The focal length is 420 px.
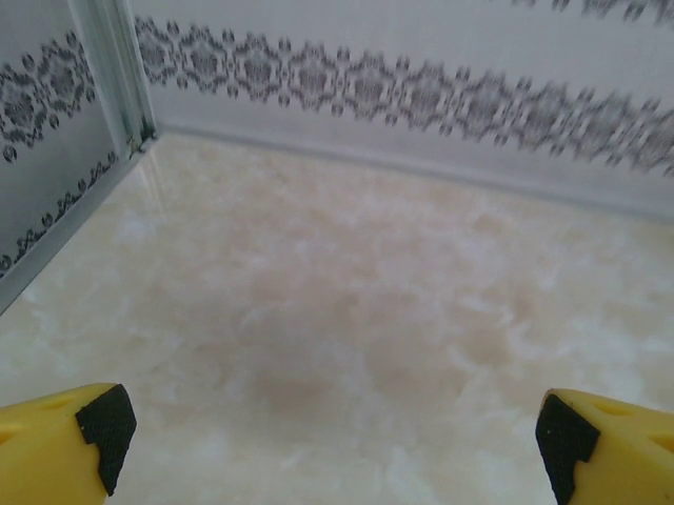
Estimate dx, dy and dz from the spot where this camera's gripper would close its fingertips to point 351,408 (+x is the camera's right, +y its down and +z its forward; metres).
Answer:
(0.013, 0.066, 0.177)

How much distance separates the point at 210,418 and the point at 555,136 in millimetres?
419

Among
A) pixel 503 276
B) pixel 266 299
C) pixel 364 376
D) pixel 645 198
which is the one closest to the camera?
pixel 364 376

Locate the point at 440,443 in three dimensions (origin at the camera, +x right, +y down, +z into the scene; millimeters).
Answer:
(70, 118, 260)

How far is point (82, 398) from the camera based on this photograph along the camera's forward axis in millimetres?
82

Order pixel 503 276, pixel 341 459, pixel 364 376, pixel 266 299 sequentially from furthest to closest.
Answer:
pixel 503 276 > pixel 266 299 > pixel 364 376 > pixel 341 459

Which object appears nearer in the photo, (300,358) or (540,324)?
(300,358)

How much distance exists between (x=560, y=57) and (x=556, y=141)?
8.7cm

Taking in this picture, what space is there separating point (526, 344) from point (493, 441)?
86 mm

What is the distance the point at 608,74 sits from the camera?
14.85 inches

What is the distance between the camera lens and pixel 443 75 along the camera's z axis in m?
0.41

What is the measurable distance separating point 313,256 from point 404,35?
0.23m

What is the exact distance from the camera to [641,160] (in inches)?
16.80

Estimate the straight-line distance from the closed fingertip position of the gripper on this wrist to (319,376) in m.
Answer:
0.20

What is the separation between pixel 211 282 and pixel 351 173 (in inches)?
7.86

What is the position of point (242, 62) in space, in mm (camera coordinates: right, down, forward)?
(-92, -205, 436)

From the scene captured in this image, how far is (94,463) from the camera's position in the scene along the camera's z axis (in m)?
0.08

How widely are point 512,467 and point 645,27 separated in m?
0.37

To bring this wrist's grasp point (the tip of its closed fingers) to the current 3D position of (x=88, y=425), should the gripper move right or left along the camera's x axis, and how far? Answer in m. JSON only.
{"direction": "left", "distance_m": 0.047}

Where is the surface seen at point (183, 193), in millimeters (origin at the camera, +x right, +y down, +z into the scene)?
(-143, -62, 404)

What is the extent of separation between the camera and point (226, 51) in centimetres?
43.0

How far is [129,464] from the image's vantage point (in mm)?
237

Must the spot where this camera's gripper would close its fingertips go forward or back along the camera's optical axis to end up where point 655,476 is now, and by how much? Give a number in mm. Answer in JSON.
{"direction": "back", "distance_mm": 32}

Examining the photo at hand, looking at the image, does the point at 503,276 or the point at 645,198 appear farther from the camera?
the point at 645,198

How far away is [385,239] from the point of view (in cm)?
38.3

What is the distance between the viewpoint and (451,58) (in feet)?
1.29

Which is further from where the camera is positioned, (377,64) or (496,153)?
(496,153)
